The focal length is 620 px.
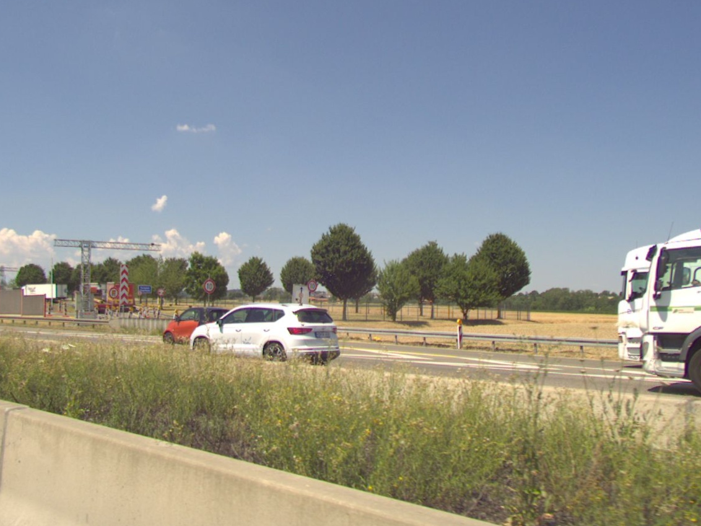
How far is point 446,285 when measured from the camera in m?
73.6

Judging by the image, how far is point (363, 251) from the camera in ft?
222

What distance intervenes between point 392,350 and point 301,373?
9.57m

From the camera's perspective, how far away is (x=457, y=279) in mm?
71901

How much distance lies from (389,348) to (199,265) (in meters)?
70.3

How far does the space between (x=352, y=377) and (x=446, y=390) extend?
2529mm

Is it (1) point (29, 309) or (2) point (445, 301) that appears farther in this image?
(2) point (445, 301)

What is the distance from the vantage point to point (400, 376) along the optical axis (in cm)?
1423

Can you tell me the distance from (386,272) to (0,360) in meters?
61.5

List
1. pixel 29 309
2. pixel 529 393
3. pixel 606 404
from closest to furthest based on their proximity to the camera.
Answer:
pixel 606 404, pixel 529 393, pixel 29 309

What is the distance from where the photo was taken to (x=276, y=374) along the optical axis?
14.0 metres

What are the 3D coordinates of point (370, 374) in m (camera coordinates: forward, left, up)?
(14.60, -0.46, -2.56)

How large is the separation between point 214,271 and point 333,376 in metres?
59.9

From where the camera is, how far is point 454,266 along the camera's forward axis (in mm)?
73450

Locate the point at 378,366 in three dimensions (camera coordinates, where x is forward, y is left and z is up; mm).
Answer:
(17101, -734, -2778)

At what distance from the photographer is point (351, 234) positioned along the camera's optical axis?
67.8 meters

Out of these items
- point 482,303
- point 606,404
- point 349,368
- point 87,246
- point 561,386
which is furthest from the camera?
point 482,303

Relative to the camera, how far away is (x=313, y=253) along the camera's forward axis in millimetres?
67231

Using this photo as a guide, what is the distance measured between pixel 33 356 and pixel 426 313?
224 feet

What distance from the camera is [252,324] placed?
14.7m

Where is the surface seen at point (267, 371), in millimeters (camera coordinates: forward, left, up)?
(14599, 1993, -2521)

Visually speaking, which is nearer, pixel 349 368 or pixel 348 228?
pixel 349 368
